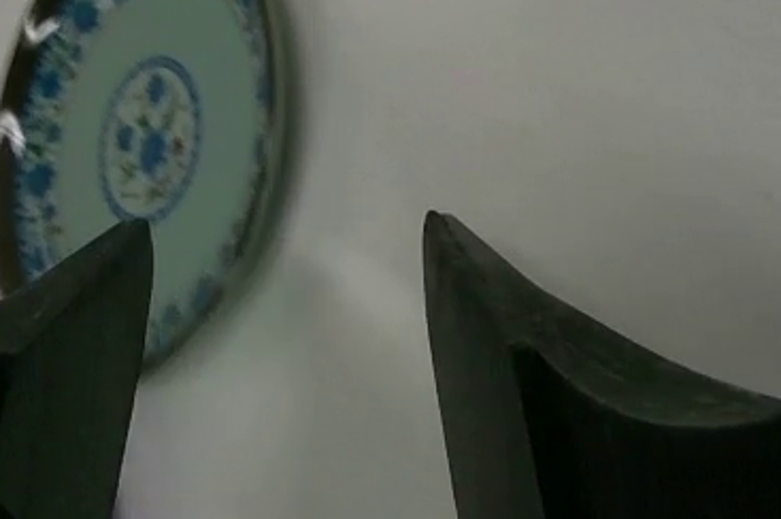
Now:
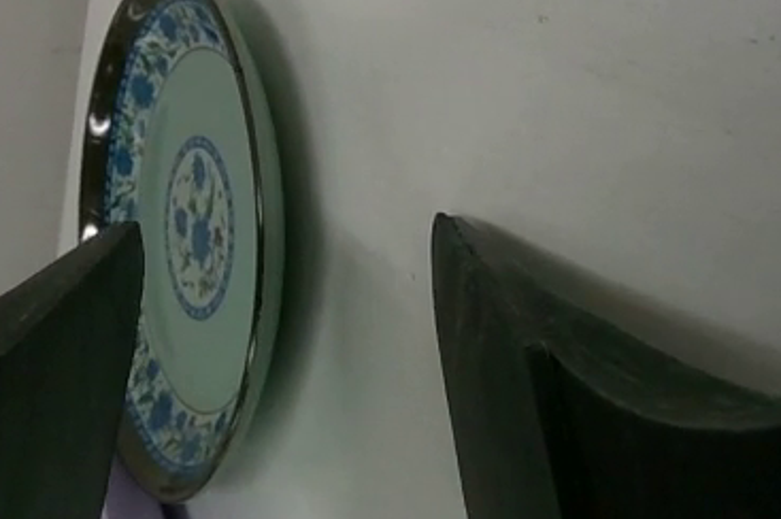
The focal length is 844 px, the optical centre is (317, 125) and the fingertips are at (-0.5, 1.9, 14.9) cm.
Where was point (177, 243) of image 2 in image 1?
[118, 159]
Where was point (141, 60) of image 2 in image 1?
out of view
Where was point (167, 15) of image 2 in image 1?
out of view
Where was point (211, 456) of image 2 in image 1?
[164, 343]
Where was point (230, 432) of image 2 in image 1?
[188, 333]
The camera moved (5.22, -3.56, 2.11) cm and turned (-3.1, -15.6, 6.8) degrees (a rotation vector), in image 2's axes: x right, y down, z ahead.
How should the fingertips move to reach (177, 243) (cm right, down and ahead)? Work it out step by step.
Match in image 1: (118, 159)
Lens distortion: small
With the camera's turn undone = (118, 159) rotated by (3.1, 15.6, -6.8) degrees = (354, 122)
Disparity in x = 354 - 177 = 177 px
Pixels from centre = 354 - 317 = 37 px
Depth = (focal length * move right - pixels from centre * move ahead) / disparity = (844 * 5.22 - 37 * 2.11) / 177 = (4405.68 - 78.07) / 177 = 4327.61 / 177 = 24.4 cm
Right of the camera = (x - centre x) * depth / focal length = (177 - 317) * 24.4 / 844 = -4.0 cm
Down from the camera = (y - centre y) * depth / focal length = (243 - 125) * 24.4 / 844 = 3.4 cm
Offset = (right, down, depth) - fingertips = (-4.0, 3.4, 24.4) - (-0.5, 1.9, 14.9) = (-3.5, 1.5, 9.5) cm
If I closed now, would that point be between the fingertips? no
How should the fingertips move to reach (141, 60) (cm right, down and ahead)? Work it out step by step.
Match in image 1: out of view, so can't triangulate
Depth ~ 26.8 cm
Right of the camera = (x - centre x) * depth / focal length = (141 - 317) * 26.8 / 844 = -5.6 cm
Down from the camera = (y - centre y) * depth / focal length = (60 - 125) * 26.8 / 844 = -2.1 cm
Offset = (right, down, depth) - fingertips = (-5.6, -2.1, 26.8) - (-0.5, 1.9, 14.9) = (-5.1, -4.0, 11.9) cm
If I closed now, would that point be between the fingertips? no
